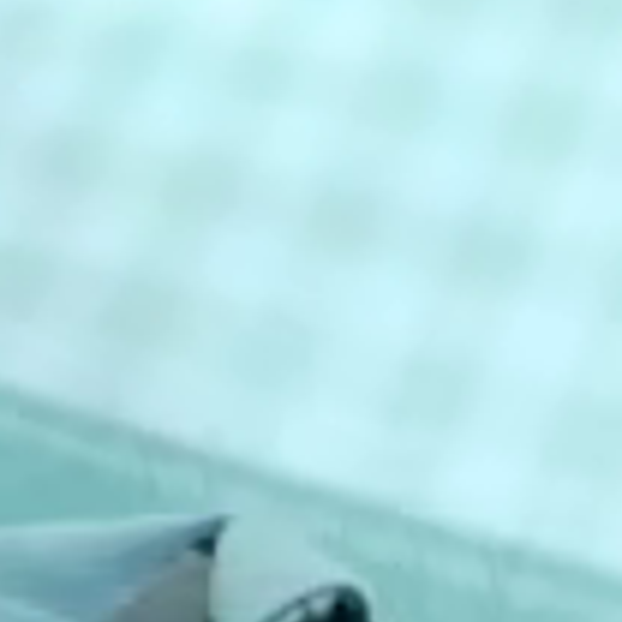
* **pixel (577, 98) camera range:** 68 cm
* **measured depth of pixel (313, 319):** 66 cm
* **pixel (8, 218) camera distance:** 73 cm
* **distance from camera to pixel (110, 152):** 73 cm
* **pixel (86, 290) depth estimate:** 70 cm
